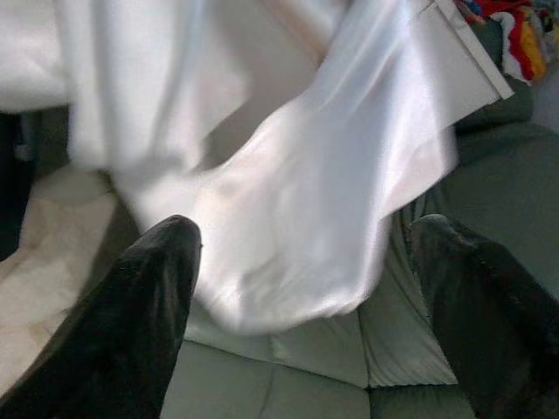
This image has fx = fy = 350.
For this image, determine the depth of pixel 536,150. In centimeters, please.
Approximately 81.9 centimeters.
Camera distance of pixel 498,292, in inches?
Approximately 2.6 inches.
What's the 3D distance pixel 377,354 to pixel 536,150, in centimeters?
Approximately 59.9 centimeters.
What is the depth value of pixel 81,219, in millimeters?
Approximately 877 millimeters.
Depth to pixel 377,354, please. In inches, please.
Approximately 29.6 inches.
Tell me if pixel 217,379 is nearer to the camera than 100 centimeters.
Yes.
